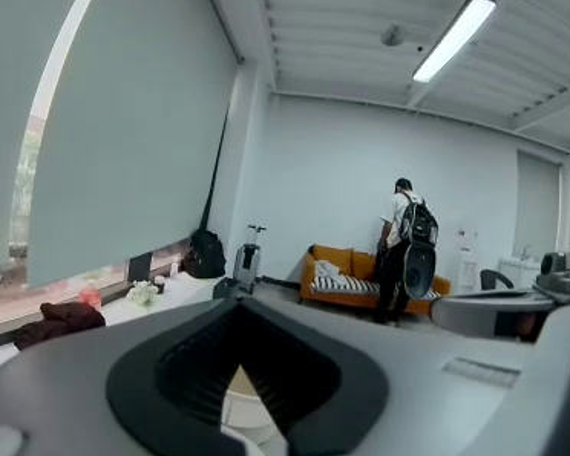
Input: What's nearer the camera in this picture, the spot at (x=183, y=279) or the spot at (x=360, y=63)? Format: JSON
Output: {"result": "spot at (x=183, y=279)"}
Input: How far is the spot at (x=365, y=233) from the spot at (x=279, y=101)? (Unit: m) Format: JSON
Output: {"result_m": 2.21}
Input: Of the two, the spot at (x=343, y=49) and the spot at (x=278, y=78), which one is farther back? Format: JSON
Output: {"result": "spot at (x=278, y=78)"}
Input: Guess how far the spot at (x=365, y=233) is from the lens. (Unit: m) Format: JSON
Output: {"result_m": 3.17}
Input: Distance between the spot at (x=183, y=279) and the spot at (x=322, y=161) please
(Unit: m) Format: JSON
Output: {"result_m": 2.32}
